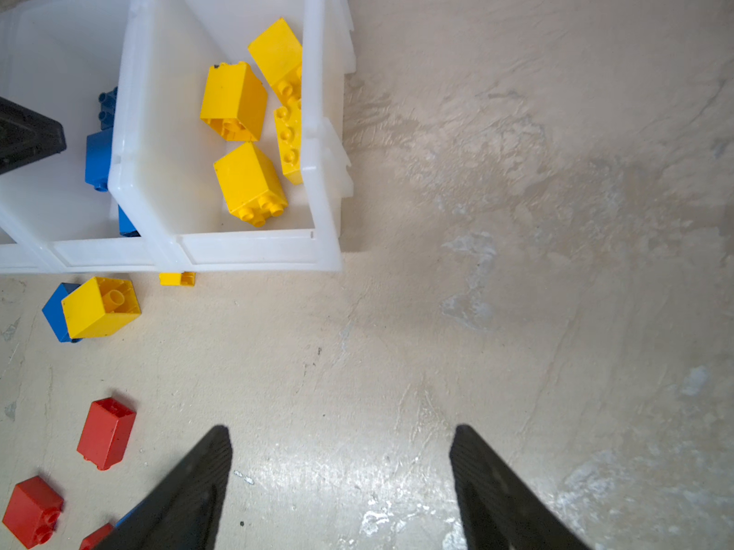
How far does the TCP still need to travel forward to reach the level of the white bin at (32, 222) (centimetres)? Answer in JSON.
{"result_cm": 15.9}
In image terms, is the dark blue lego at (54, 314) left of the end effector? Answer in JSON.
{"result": true}
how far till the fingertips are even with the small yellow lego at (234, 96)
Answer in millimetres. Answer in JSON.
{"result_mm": 186}
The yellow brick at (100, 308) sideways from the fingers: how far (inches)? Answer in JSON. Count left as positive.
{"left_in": 7.1}
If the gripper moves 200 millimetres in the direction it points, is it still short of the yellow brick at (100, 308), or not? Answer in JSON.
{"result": false}
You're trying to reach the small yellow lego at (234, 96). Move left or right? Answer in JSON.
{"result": "left"}
